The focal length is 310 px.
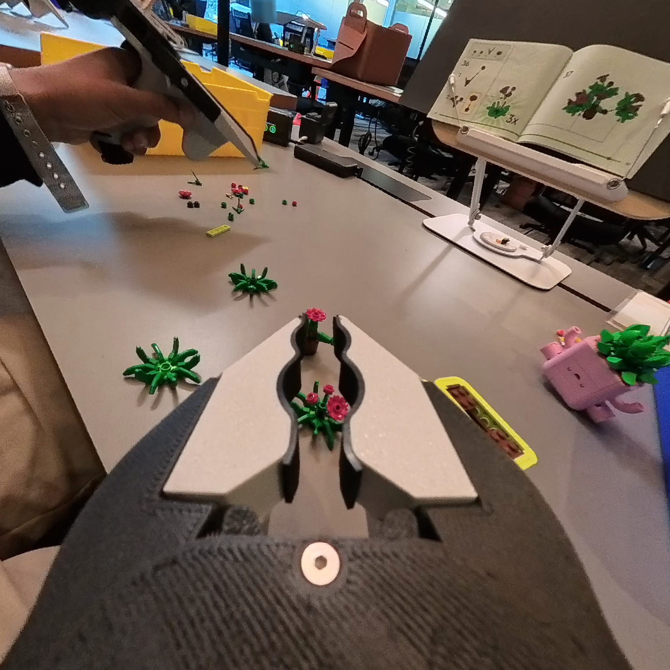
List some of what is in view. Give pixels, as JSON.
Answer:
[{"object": "pink flower", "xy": [313, 330]}]

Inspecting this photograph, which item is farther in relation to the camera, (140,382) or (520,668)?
(140,382)

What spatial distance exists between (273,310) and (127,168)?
34.7 centimetres

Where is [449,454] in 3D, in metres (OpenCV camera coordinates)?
(0.026, 0.028, 0.072)

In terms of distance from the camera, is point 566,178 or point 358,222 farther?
point 358,222

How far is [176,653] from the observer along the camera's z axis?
0.04 m

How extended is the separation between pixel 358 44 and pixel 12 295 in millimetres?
2296

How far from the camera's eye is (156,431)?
74 millimetres

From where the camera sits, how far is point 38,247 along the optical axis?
0.27 m

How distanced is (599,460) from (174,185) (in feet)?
1.81

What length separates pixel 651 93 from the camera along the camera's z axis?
0.36 metres

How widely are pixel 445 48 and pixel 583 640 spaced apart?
643mm

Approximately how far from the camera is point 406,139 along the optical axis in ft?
7.50

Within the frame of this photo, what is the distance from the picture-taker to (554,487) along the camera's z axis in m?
0.22

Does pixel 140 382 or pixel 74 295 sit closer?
pixel 140 382

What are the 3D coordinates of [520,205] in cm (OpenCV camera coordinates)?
(209.7, -146.3, 374.0)

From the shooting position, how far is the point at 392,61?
7.118 ft

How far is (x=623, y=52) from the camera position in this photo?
0.37 m
